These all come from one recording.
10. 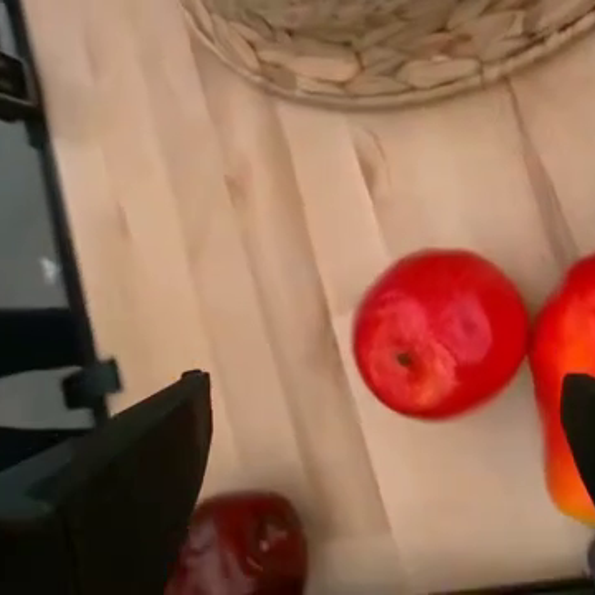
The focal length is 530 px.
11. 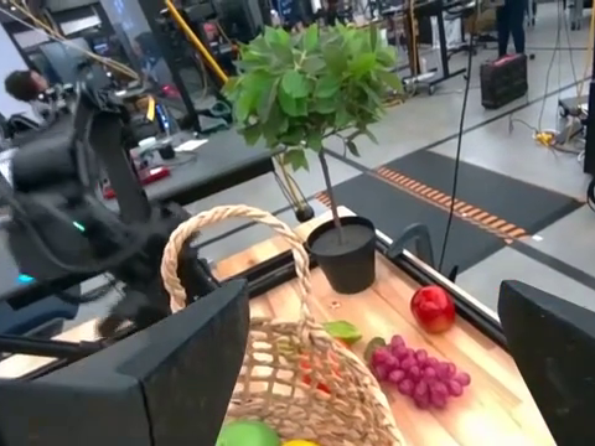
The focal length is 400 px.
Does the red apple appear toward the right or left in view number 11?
right
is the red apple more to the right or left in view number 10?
right
